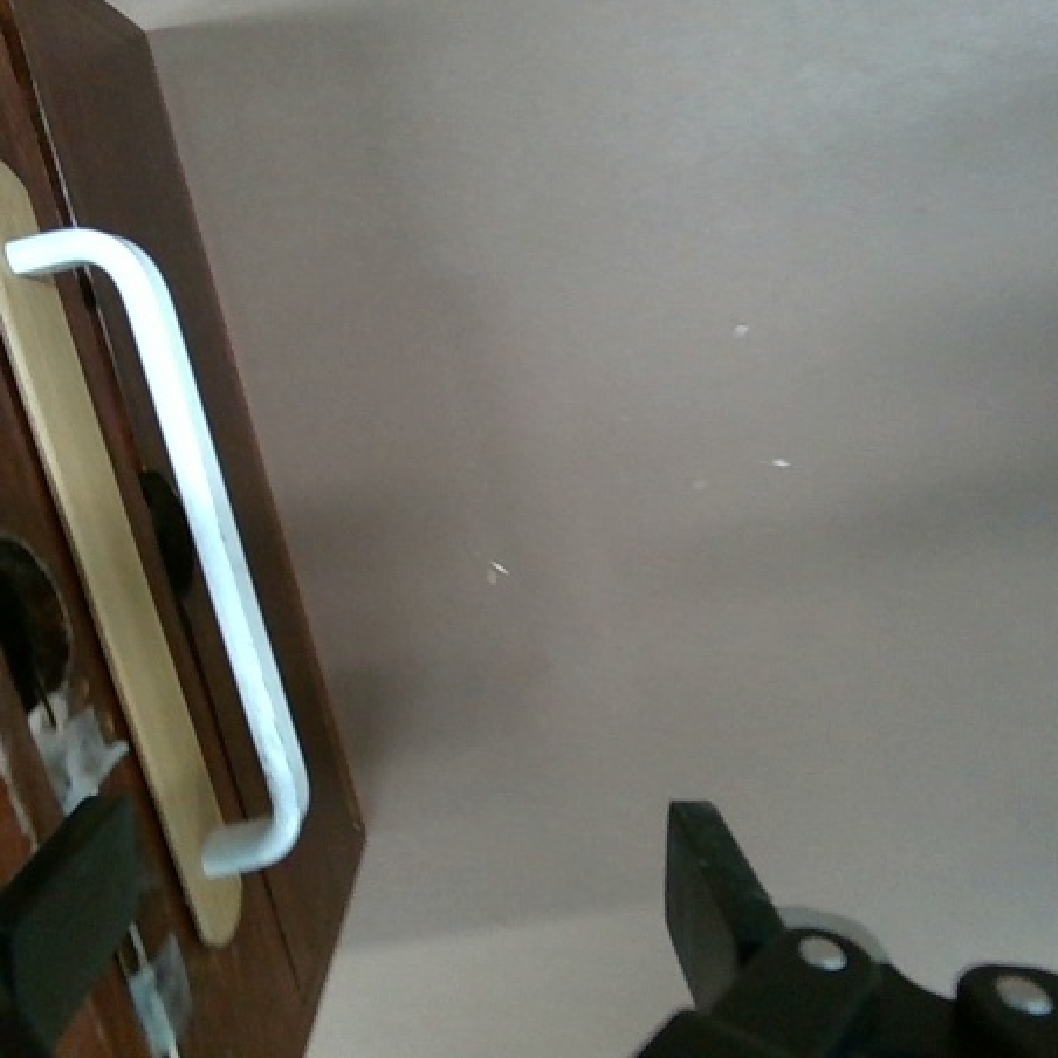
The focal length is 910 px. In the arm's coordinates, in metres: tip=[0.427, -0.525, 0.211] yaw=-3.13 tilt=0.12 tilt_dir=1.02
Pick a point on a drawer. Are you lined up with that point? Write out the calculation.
Drawer: at (120, 544)
Going straight down, the gripper lands at: (466, 554)
Error right in the picture ~ -0.081 m
Error up in the picture ~ 0.040 m
Picture right, in the arm's axes = (cos(yaw), sin(yaw)) = (cos(-3.13), sin(-3.13)) = (-1.000, -0.012)
Picture up, in the arm's axes = (-sin(yaw), cos(yaw)) = (0.012, -1.000)
Move = error right * picture right + error up * picture up = -0.081 * (-1.000, -0.012) + 0.040 * (0.012, -1.000) = (0.081, -0.039) m
New position = tip + move = (0.427, -0.525) + (0.081, -0.039) = (0.508, -0.564) m
Distance to move = sqrt(0.081**2 + (-0.039)**2) = 0.090 m
Lined up (within 0.02 m)? 0.090 >= 0.02, so no
